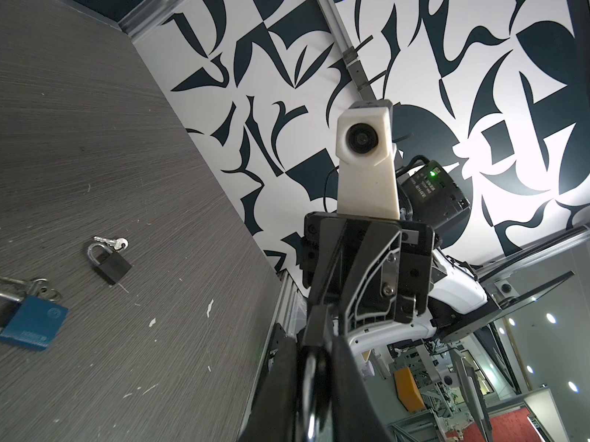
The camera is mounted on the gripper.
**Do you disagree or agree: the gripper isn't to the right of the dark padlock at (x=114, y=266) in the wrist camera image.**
Disagree.

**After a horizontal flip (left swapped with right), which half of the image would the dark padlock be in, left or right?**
Right.

